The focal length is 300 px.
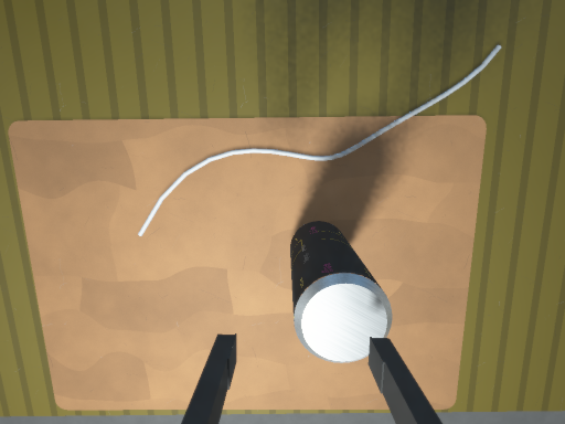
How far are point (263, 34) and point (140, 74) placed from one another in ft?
0.368

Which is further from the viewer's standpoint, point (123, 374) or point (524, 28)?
point (123, 374)

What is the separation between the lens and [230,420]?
104.5 cm

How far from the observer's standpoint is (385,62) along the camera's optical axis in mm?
260

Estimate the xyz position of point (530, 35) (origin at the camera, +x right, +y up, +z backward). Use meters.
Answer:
(0.210, 0.149, -0.255)

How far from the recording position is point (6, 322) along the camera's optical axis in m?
0.310

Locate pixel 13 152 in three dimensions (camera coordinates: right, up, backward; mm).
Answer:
(-246, 54, -277)

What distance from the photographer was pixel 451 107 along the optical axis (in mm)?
267

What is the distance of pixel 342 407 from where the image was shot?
1.064 feet

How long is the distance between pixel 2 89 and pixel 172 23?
0.163m

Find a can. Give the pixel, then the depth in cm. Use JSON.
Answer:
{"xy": [334, 296], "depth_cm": 15.6}

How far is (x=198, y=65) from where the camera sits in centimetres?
26.2

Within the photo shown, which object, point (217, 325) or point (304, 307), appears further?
point (217, 325)

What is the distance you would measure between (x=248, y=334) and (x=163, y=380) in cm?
10.6

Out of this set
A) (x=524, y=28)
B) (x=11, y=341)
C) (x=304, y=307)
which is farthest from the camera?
(x=11, y=341)

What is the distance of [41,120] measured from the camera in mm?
271

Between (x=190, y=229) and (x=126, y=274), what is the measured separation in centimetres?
8.0

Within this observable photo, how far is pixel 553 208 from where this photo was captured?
0.928 feet
